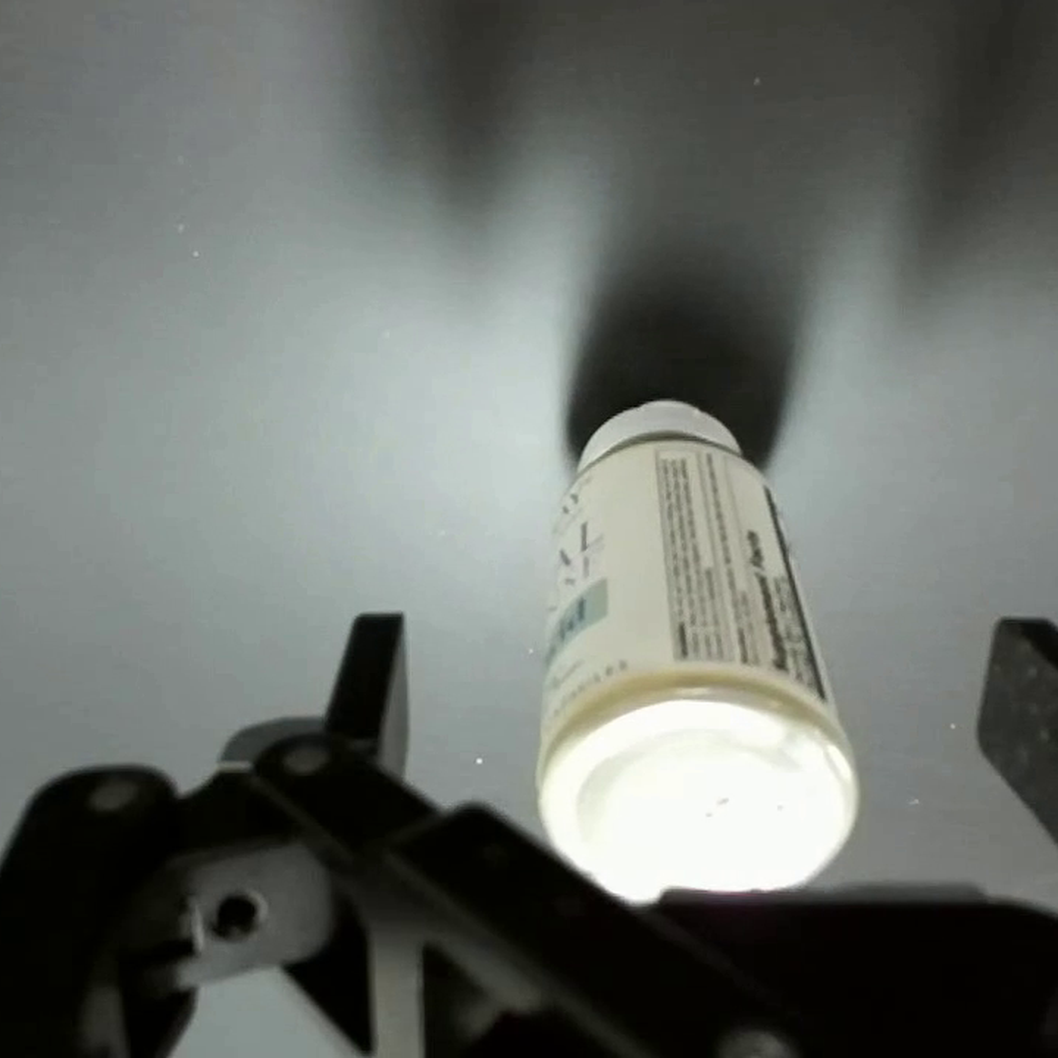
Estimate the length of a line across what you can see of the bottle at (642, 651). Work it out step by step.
Actual size ≈ 4.4 cm
Opposite edges: (545, 660), (811, 637)
Size in pixels = √((811 - 545)² + (660 - 637)²) = 267 px
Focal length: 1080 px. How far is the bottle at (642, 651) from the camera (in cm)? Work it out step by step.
Depth = focal length × actual size / size in pixels = 1080 × 4.4 / 267 = 17.8 cm
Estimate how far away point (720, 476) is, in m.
0.212
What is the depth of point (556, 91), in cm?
21.5
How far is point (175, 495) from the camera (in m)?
0.272
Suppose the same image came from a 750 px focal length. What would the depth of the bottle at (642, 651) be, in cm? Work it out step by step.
Depth = focal length × actual size / size in pixels = 750 × 4.4 / 267 = 12.4 cm
